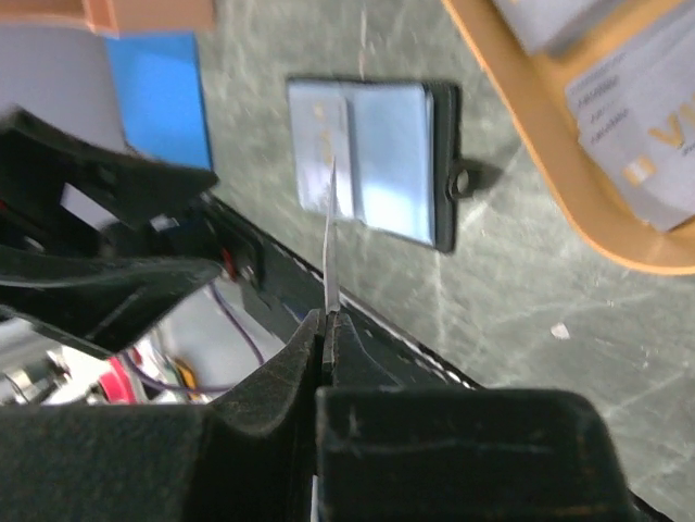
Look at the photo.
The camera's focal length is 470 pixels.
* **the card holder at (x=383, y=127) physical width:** 9.9 centimetres
